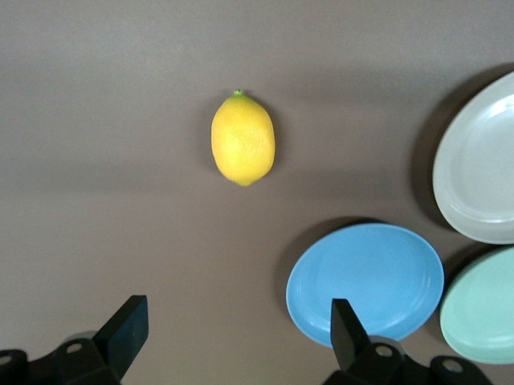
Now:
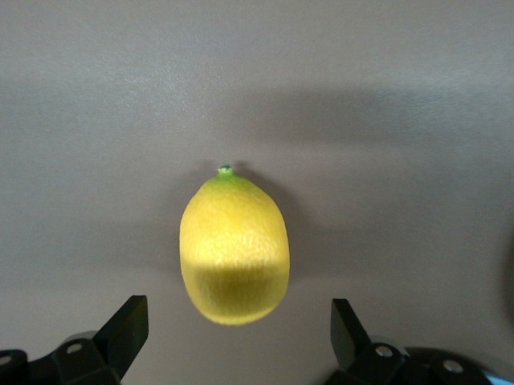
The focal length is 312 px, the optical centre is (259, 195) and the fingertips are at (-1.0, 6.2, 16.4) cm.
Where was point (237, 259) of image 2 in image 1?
[245, 139]
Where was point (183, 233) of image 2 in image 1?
[214, 126]
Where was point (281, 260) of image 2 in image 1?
[269, 140]
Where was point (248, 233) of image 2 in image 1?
[251, 123]
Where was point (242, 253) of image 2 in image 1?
[247, 135]
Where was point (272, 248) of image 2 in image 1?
[264, 133]
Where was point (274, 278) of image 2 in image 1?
[265, 151]
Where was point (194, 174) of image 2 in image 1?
[217, 98]
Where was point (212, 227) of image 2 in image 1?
[231, 120]
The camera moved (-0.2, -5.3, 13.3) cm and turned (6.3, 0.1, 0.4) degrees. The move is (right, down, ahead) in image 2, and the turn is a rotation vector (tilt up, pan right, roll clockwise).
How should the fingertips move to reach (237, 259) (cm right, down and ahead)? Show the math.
In image 1: (245, 139)
Lens distortion: small
Without the rotation = (245, 139) rotated by (-6.3, -0.1, -0.4) degrees = (244, 174)
Shift in y = 174 - 259 = -85 px
Pixels from centre = 174 - 195 = -21 px
Depth = (focal length × move down - pixels from centre × move ahead) / shift = (312 × (-5.3) - (-21) × 13.3) / (-85) = (-1653.6 - (-279.3)) / (-85) = -1374.3 / (-85) = 16.2 cm
Right of the camera = (x - centre x) × depth / focal length = (237 - 259) × 16.2 / 312 = -1.1 cm
Down from the camera = (y - centre y) × depth / focal length = (259 - 195) × 16.2 / 312 = 3.3 cm
From the fingertips = (right, down, depth) - fingertips = (-1.1, 3.3, 16.2) - (-1.0, 6.2, 16.4) = (-0.1, -2.9, -0.2) cm
Is that point where the fingertips would close? no
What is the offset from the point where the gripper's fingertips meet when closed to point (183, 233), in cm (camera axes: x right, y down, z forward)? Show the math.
In image 1: (214, 126)
Lens distortion: small
Without the rotation = (214, 126) rotated by (-6.3, -0.1, -0.4) degrees = (214, 162)
Shift in y = 162 - 233 = -71 px
Pixels from centre = 162 - 195 = -33 px
Depth = (focal length × move down - pixels from centre × move ahead) / shift = (312 × (-5.3) - (-33) × 13.3) / (-71) = (-1653.6 - (-438.9)) / (-71) = -1214.7 / (-71) = 17.1 cm
Right of the camera = (x - centre x) × depth / focal length = (183 - 259) × 17.1 / 312 = -4.2 cm
Down from the camera = (y - centre y) × depth / focal length = (233 - 195) × 17.1 / 312 = 2.1 cm
From the fingertips = (right, down, depth) - fingertips = (-4.2, 2.1, 17.1) - (-1.0, 6.2, 16.4) = (-3.2, -4.1, 0.7) cm
Is that point where the fingertips would close? no
